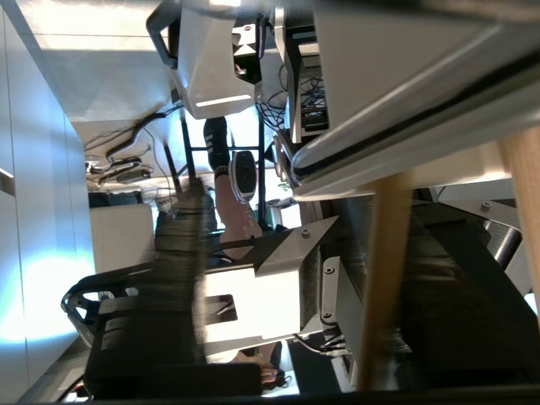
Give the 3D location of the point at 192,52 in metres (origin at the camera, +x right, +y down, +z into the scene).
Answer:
(-0.132, -0.254, 0.610)

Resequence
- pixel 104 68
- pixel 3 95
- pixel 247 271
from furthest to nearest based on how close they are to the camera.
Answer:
pixel 104 68 → pixel 3 95 → pixel 247 271

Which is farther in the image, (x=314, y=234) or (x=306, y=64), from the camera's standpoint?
(x=306, y=64)

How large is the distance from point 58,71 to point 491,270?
3.520 feet

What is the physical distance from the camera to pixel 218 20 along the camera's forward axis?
53.1 cm

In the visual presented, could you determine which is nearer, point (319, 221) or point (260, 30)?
point (319, 221)

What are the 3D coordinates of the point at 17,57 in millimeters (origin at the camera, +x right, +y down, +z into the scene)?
(-512, -294, 708)

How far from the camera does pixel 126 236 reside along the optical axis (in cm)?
225.9

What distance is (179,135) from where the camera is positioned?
4.874 ft

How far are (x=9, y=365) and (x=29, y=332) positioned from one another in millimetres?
97

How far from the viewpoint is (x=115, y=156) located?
1628 mm

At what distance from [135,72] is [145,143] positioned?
20.75 inches

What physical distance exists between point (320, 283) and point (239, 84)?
46.6 cm

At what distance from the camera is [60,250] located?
2.770 ft

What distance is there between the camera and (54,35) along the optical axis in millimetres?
829

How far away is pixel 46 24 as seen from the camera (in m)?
0.785

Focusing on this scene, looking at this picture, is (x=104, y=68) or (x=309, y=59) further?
(x=104, y=68)

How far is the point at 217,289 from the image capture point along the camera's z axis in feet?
1.394

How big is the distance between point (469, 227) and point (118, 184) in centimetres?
195.6

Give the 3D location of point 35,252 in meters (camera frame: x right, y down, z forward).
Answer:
(-0.448, 0.095, 0.665)

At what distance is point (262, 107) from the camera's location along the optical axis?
4.503 feet

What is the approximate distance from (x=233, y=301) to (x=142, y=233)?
6.621ft

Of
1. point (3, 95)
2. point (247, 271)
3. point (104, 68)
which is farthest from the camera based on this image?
point (104, 68)
